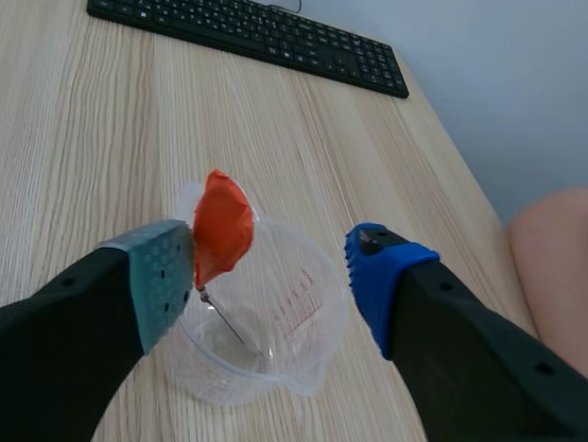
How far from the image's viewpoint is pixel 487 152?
718mm

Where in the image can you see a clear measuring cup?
(261, 341)

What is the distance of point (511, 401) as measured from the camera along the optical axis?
6.9 centimetres

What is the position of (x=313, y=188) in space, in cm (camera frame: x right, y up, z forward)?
(1.9, 3.1, 40.6)

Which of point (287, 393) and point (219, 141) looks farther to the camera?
point (219, 141)

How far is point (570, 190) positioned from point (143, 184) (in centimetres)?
44.0

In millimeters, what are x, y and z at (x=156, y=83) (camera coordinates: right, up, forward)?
(-136, 136, 416)

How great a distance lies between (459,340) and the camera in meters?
0.09

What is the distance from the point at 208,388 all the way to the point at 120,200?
0.518ft

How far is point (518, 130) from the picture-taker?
0.67 metres

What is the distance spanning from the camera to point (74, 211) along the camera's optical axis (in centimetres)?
29.7

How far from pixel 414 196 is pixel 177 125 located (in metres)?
0.26

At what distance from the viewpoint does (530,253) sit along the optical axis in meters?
0.43

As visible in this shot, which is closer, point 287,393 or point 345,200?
point 287,393

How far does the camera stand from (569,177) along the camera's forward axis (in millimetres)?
673

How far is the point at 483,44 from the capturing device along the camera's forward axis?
629mm

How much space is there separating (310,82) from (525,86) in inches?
14.09

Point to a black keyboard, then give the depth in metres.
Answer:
(251,29), 0.525 metres

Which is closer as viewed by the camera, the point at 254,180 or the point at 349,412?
the point at 349,412

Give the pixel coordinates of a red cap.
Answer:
[220, 231]
